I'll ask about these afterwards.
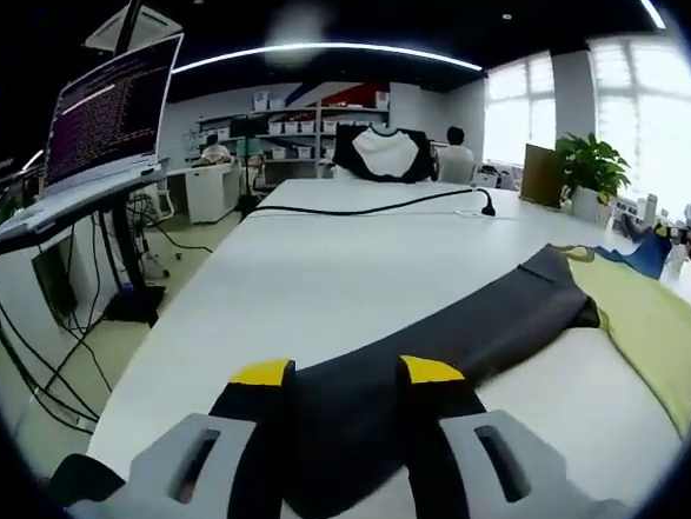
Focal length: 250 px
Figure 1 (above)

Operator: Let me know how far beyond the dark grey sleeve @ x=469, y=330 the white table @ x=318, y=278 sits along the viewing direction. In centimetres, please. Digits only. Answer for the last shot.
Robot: 8.0
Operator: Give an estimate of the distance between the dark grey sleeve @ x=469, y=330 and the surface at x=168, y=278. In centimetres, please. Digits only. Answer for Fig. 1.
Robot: 210.6
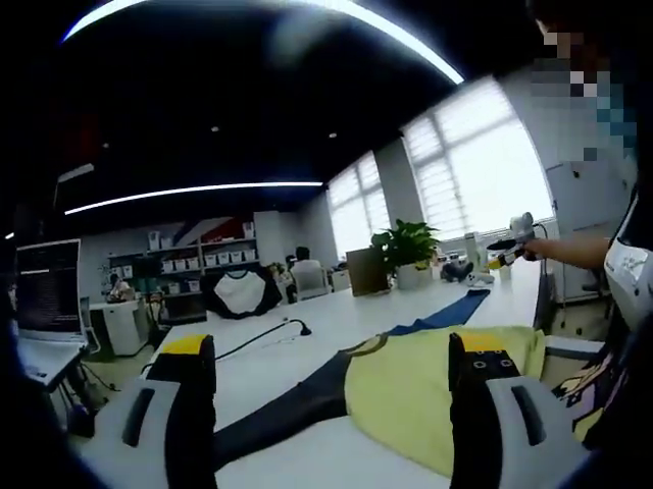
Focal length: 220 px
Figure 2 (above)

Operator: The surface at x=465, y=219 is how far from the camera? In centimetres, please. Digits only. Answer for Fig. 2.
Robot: 223.7
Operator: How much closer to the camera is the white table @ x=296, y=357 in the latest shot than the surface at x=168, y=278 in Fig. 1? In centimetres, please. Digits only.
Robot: 115.0
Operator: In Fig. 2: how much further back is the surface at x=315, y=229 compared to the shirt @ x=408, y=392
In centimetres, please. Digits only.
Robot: 510.7
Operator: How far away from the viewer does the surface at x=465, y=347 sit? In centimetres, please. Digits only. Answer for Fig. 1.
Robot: 14.1
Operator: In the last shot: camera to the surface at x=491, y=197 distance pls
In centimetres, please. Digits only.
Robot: 190.5
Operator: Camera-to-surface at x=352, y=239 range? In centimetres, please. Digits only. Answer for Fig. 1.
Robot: 34.1
